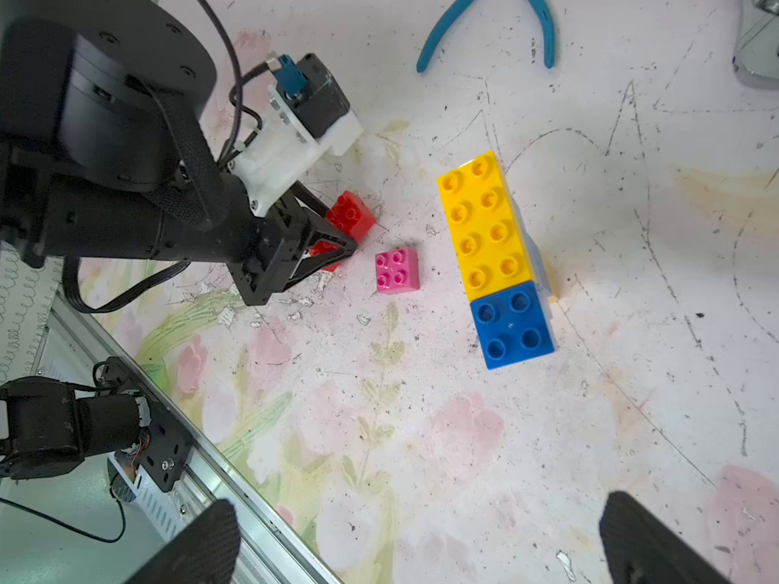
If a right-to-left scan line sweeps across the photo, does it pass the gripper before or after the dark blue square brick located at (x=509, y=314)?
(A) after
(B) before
A
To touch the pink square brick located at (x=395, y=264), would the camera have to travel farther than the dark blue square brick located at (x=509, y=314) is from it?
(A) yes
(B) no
A
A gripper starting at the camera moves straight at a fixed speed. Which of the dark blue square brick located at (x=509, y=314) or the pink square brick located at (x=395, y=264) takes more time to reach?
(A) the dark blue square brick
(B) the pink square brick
B
